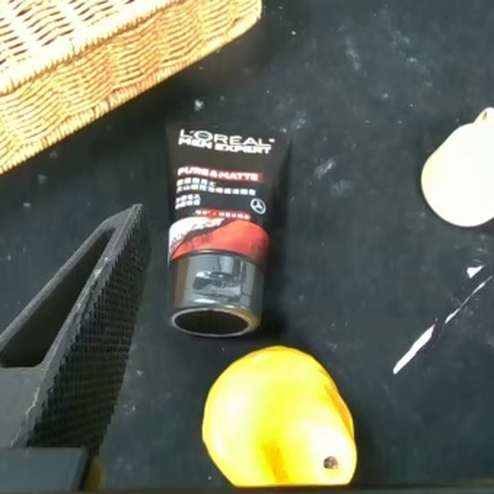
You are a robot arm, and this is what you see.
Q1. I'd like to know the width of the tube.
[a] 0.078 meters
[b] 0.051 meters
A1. b

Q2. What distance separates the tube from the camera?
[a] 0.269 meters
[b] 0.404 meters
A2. a

